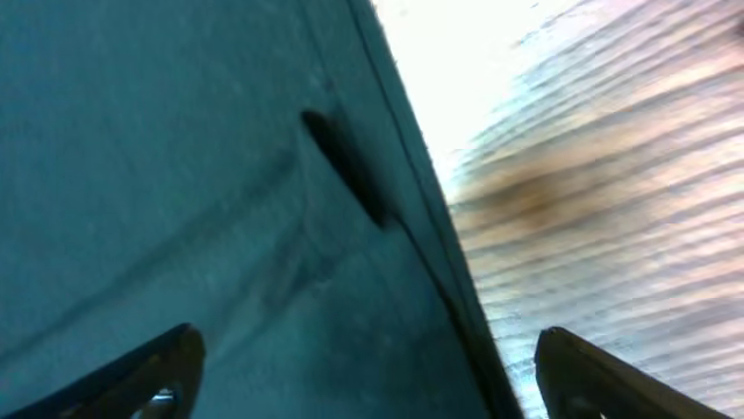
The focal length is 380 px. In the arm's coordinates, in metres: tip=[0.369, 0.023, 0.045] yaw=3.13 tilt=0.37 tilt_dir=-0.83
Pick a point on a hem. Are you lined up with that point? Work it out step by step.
Hem: at (407, 221)
Spot straight below the gripper: (405, 276)
Gap right in the picture ≈ 0.001 m
Gap up in the picture ≈ 0.022 m
Picture right, in the arm's axes = (cos(yaw), sin(yaw)) = (cos(3.13), sin(3.13)) = (-1.000, 0.012)
Picture up, in the arm's axes = (-sin(yaw), cos(yaw)) = (-0.012, -1.000)
Move = gap right · picture right + gap up · picture up = 0.001 · (-1.000, 0.012) + 0.022 · (-0.012, -1.000) = (-0.001, -0.022) m
Target = tip + move = (0.369, 0.023) + (-0.001, -0.022) = (0.368, 0.001) m
Distance to move = √((-0.001)² + (-0.022)²) = 0.022 m
Lined up (within 0.02 m)? 0.022 ≥ 0.02, so no
